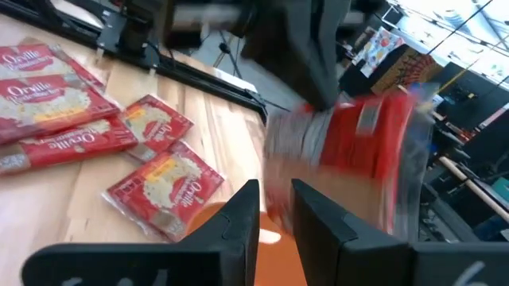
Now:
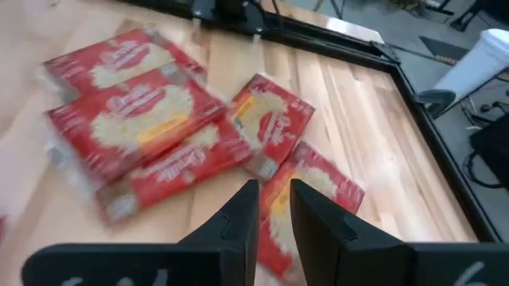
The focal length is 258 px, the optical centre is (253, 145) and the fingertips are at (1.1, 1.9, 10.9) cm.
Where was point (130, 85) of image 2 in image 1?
[31, 81]
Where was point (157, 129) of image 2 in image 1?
[54, 114]
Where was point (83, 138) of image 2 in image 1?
out of view
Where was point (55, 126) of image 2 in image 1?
out of view
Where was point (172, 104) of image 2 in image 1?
[70, 100]
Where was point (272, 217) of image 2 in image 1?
[145, 183]
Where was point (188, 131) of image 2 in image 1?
[82, 120]
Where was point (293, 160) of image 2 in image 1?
[169, 151]
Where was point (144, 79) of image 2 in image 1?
[45, 80]
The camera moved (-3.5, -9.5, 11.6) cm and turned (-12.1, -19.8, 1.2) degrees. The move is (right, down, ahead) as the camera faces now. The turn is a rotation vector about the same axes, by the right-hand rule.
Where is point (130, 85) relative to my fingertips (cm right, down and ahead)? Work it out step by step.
In image 1: (31, 81)
Lens distortion: small
With the camera's turn undone = (31, 81) rotated by (12.1, 19.8, -1.2) degrees = (144, 42)
Disparity in y = 42 − 85 = -43 px
Pixels from centre = 42 − 145 = -103 px
Depth = (focal length × move down − pixels from centre × move ahead) / disparity = (258 × (-9.5) − (-103) × 11.6) / (-43) = (-2451 − (-1194.8)) / (-43) = -1256.2 / (-43) = 29.2 cm
Right of the camera = (x − centre x) × depth / focal length = (130 − 253) × 29.2 / 258 = -13.9 cm
Down from the camera = (y − centre y) × depth / focal length = (85 − 145) × 29.2 / 258 = -6.8 cm
Offset = (right, down, depth) − fingertips = (-13.9, -6.8, 29.2) − (1.1, 1.9, 10.9) = (-15.0, -8.7, 18.3) cm
Between the fingers? no
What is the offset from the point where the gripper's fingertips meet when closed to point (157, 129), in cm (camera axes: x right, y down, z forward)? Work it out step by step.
In image 1: (54, 114)
Lens distortion: small
With the camera's turn undone = (54, 114) rotated by (12.1, 19.8, -1.2) degrees = (164, 69)
Disparity in y = 69 − 129 = -60 px
Pixels from centre = 69 − 145 = -76 px
Depth = (focal length × move down − pixels from centre × move ahead) / disparity = (258 × (-9.5) − (-76) × 11.6) / (-60) = (-2451 − (-881.6)) / (-60) = -1569.4 / (-60) = 26.2 cm
Right of the camera = (x − centre x) × depth / focal length = (157 − 253) × 26.2 / 258 = -9.7 cm
Down from the camera = (y − centre y) × depth / focal length = (129 − 145) × 26.2 / 258 = -1.6 cm
Offset = (right, down, depth) − fingertips = (-9.7, -1.6, 26.2) − (1.1, 1.9, 10.9) = (-10.8, -3.5, 15.3) cm
Between the fingers? no
